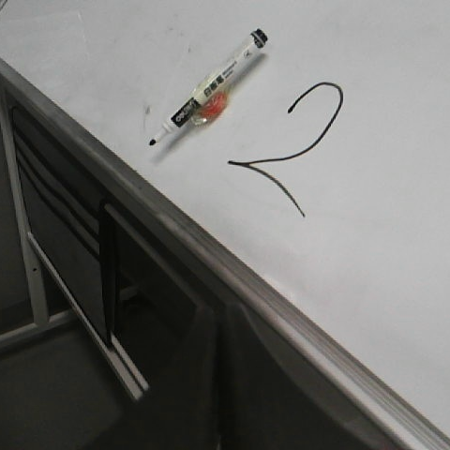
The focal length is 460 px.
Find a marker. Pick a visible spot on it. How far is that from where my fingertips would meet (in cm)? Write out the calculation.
Where the fingertips would meet: pixel (225, 339), depth ~ 11.7 cm
Marker: pixel (217, 80), depth ~ 39.2 cm
Ahead = object depth - fingertip depth = 39.2 - 11.7 = 27.5 cm
Right of the fingertips ~ -0.5 cm
Down from the fingertips ~ -14.7 cm
Total distance = sqrt(ahead**2 + right**2 + down**2) = sqrt(27.5**2 + (-0.5)**2 + (-14.7)**2) = 31.2 cm
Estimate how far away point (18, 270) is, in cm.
120.8
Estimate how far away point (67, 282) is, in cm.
89.2
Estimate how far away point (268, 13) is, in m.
0.42
